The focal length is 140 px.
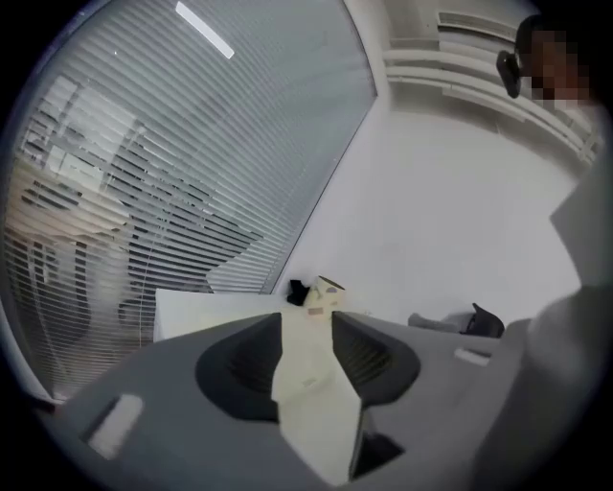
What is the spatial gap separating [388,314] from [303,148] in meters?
0.884

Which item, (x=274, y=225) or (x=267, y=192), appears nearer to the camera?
(x=267, y=192)

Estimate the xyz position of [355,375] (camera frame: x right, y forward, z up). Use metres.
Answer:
(0.030, 0.071, -0.083)

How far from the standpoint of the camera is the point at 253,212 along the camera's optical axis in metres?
0.496

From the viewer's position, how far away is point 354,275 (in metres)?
0.768

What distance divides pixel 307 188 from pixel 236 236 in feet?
1.287

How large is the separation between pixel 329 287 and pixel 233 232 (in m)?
0.485

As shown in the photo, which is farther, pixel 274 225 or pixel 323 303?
pixel 323 303

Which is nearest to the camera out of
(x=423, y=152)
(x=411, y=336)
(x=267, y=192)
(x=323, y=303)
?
(x=411, y=336)

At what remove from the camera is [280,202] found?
574 mm

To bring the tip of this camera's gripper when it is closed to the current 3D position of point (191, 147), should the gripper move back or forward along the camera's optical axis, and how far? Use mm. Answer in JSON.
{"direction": "forward", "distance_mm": 154}

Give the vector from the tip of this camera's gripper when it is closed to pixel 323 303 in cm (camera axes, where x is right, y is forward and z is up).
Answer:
(6.4, 55.9, -23.1)

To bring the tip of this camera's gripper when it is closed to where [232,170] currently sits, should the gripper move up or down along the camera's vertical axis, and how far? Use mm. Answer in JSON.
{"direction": "up", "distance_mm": 279}

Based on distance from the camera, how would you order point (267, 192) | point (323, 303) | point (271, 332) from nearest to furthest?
point (271, 332), point (267, 192), point (323, 303)

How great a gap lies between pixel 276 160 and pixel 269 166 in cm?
3.7

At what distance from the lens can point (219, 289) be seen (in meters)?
0.496

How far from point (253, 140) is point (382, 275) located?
0.821 metres

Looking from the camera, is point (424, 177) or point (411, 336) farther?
point (424, 177)

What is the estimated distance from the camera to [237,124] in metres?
0.321

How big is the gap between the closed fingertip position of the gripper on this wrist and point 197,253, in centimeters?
45.4

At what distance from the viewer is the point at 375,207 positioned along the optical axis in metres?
0.808

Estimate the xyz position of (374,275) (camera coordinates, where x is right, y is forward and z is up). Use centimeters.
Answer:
(35.7, 72.6, -16.6)

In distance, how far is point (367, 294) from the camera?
2.348 feet

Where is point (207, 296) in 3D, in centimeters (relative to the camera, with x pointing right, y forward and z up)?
(-33.1, 40.2, -17.0)

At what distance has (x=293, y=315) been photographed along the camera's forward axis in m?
0.609

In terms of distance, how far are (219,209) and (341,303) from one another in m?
0.674

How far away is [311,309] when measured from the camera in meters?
0.681
